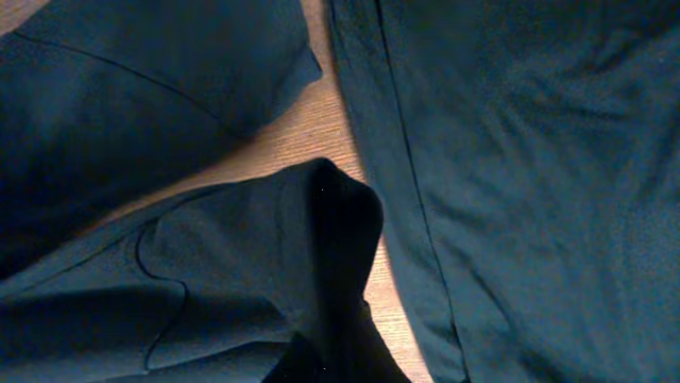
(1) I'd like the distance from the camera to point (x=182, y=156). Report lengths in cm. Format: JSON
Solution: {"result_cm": 24.2}
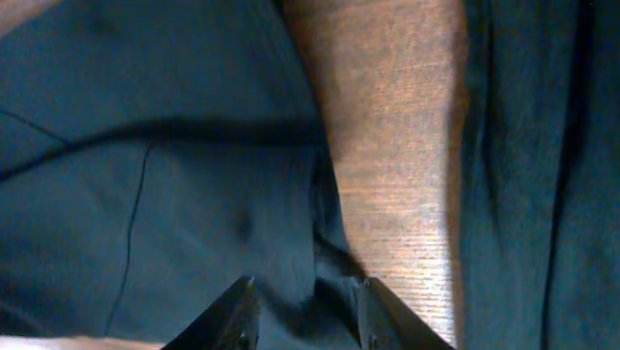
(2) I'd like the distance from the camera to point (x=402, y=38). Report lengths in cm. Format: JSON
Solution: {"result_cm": 11.0}
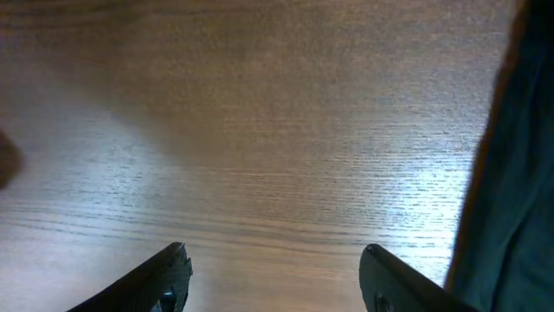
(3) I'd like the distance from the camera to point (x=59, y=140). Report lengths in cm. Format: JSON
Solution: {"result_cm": 20.8}
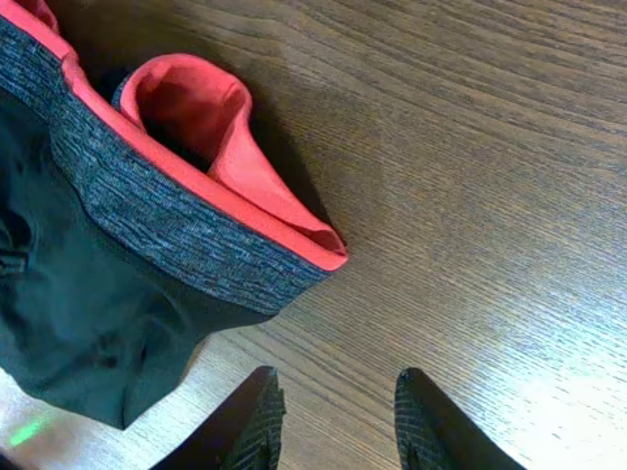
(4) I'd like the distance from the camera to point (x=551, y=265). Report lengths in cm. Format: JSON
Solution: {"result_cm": 17.0}
